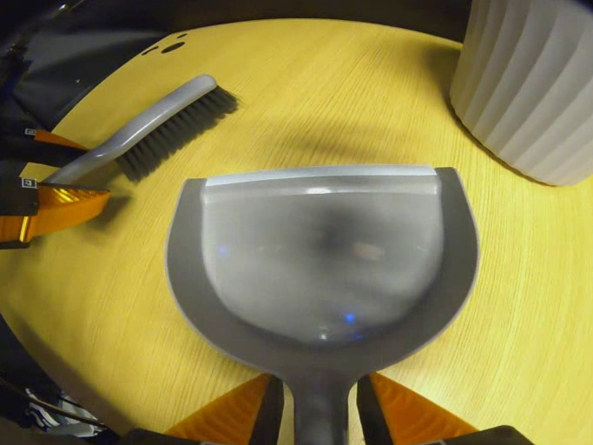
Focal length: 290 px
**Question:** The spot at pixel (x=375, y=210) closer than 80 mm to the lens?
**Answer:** no

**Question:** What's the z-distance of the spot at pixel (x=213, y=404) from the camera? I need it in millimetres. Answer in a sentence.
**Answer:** From where the picture was taken, the spot at pixel (x=213, y=404) is about 93 mm away.

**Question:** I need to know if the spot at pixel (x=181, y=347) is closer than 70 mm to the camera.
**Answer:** no

